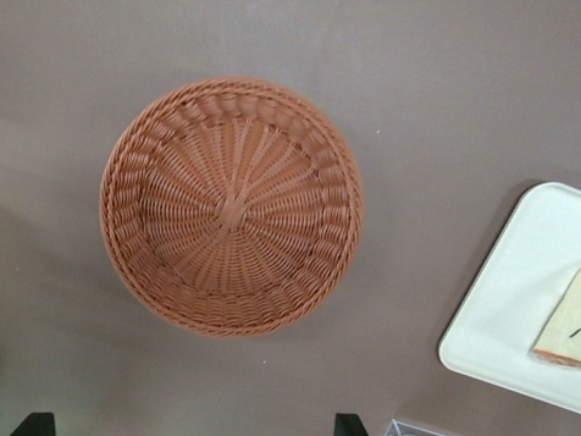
Since the basket @ (231, 208) won't move, the tray @ (524, 287) must go to the left in the image to meet it.
Vertical direction of the tray @ (524, 287) from the basket @ (231, 208) in the frame: down
